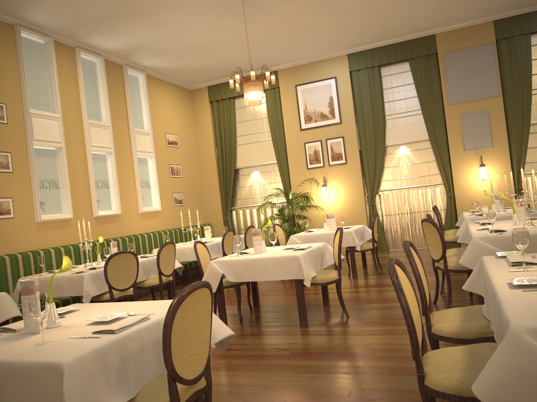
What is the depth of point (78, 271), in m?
5.382
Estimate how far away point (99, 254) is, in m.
6.565
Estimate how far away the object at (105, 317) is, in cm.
249.9
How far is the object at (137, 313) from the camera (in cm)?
255.4
